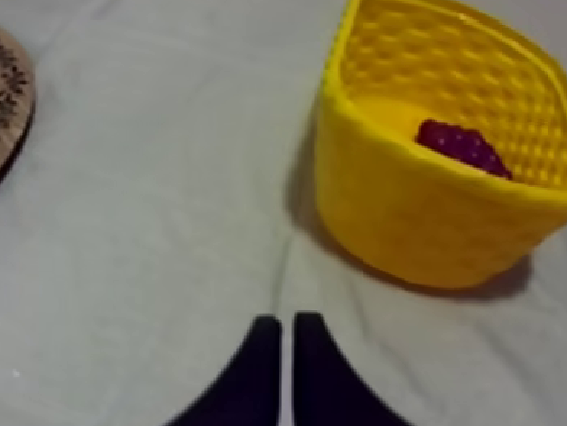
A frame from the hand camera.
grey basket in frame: No
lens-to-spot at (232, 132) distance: 407 mm
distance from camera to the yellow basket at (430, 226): 296 mm
